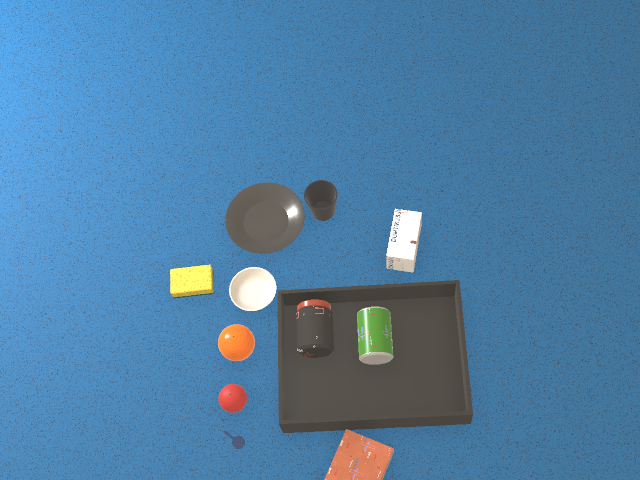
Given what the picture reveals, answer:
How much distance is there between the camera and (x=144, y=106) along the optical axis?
244.1 centimetres

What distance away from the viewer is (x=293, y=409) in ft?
6.766

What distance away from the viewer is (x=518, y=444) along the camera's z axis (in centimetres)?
199.5

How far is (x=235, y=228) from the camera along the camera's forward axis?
2.253 meters

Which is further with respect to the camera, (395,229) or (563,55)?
(563,55)

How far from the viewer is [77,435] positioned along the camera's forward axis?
2.079 meters

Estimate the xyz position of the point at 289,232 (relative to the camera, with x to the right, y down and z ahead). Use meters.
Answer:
(-0.072, -0.018, 2.241)

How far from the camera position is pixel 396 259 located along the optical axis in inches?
84.03

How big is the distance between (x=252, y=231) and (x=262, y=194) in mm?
97

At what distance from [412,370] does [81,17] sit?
1.326 meters

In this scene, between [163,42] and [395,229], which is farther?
[163,42]

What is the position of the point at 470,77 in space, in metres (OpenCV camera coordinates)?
(0.378, -0.408, 2.400)

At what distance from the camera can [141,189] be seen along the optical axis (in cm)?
233.5

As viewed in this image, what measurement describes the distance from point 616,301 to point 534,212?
27.7 centimetres

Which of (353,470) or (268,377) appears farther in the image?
(268,377)

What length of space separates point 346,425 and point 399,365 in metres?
0.185

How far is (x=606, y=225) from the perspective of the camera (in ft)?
7.201
